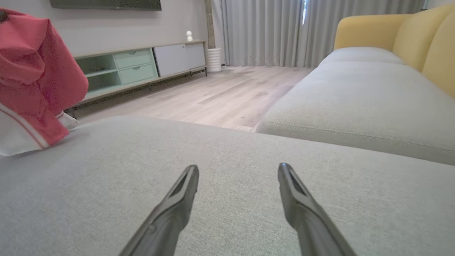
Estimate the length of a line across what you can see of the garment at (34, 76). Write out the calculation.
Real size ≈ 23.3 cm
Edge pixels: (34, 17), (34, 149)
Apparent size = 149 − 17 = 132 px
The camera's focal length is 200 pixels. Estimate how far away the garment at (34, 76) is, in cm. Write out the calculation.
Depth = focal length × real size ÷ apparent size = 200 × 23.3 ÷ 132 = 35.3 cm
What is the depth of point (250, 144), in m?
0.34
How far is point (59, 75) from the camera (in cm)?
35.7
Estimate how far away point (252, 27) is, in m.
3.34
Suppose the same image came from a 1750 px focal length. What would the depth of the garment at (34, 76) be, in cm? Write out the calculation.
Depth = focal length × real size ÷ apparent size = 1750 × 23.3 ÷ 132 = 308.9 cm
